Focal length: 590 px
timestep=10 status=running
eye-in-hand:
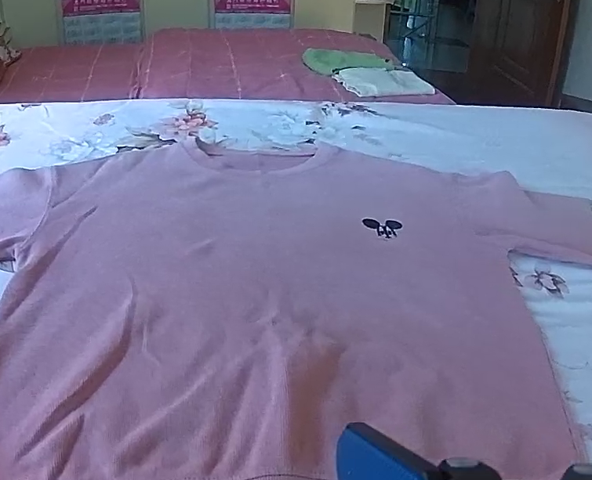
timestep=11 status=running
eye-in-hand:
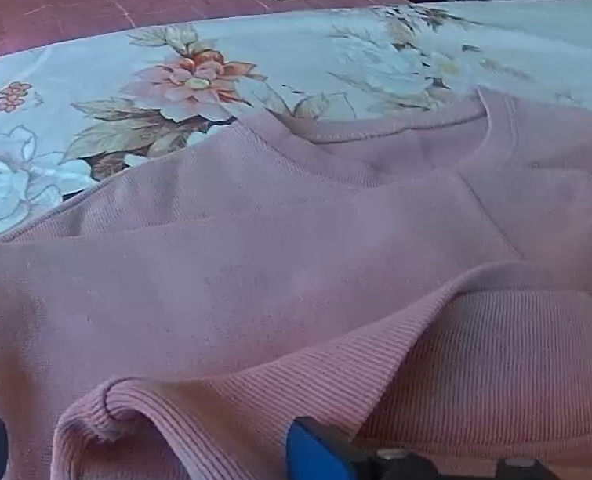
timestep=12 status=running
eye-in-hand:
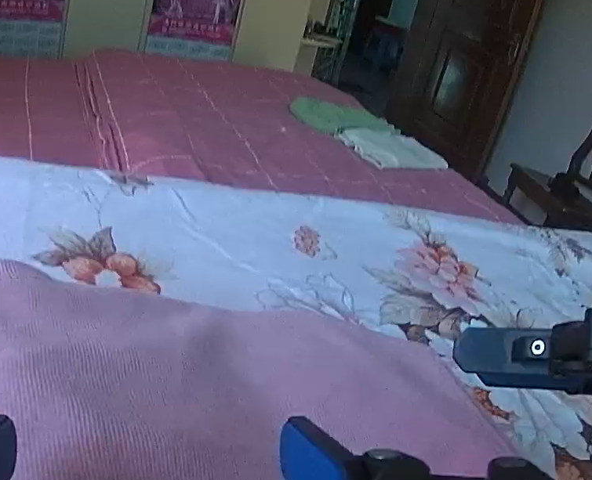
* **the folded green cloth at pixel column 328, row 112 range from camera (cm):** 174.4
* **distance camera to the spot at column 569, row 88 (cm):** 287.7
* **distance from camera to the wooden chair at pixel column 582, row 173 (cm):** 277.1
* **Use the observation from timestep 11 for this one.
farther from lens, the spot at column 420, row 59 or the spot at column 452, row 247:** spot at column 420, row 59
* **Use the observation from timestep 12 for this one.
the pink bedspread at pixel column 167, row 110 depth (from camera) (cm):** 140.0
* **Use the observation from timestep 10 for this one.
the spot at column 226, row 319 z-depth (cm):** 50.1
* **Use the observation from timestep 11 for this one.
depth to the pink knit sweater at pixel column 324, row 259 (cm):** 26.1
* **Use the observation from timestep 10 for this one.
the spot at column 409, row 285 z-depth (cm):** 57.3
